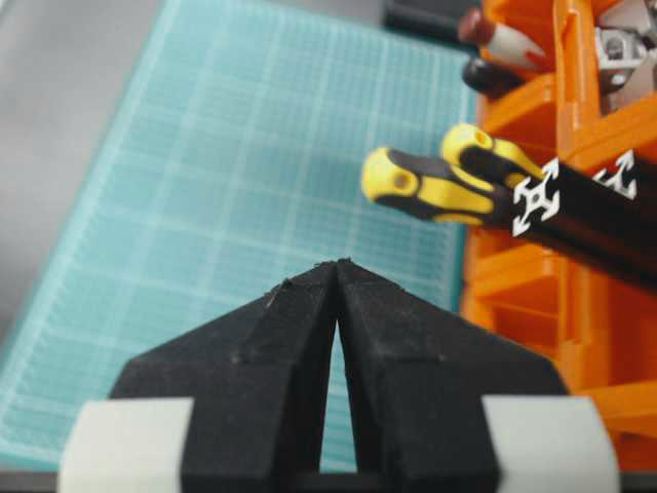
### which one is more distant pixel (551, 388) or pixel (214, 167)
pixel (214, 167)

### Let me know the depth of pixel (413, 196).
304 millimetres

### Is pixel (426, 349) further away from the camera than pixel (192, 142)? Yes or no?
no

### what is distance of pixel (638, 240) to the camera
201 millimetres

